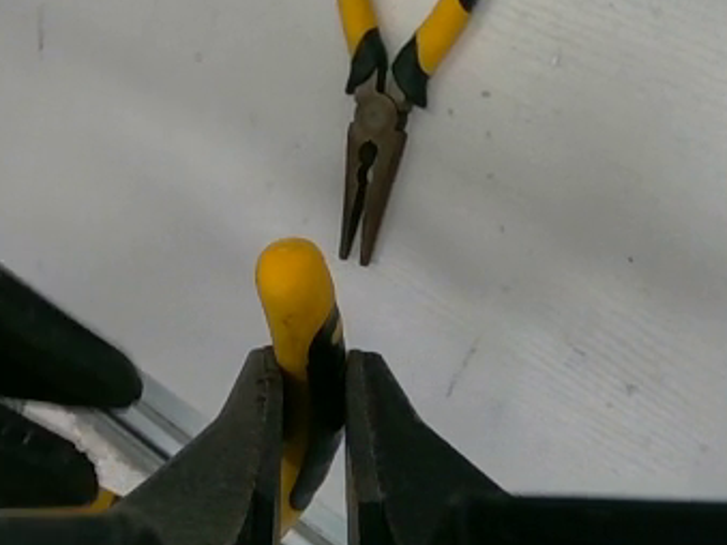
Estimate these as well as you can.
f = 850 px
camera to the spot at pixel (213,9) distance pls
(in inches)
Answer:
14.5in
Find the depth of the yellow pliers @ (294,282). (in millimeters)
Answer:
128mm
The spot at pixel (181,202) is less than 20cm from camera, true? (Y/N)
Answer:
N
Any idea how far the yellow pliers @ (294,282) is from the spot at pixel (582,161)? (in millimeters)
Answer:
210mm
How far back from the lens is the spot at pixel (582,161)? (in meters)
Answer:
0.313m
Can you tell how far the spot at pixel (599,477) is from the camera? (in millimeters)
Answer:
320mm
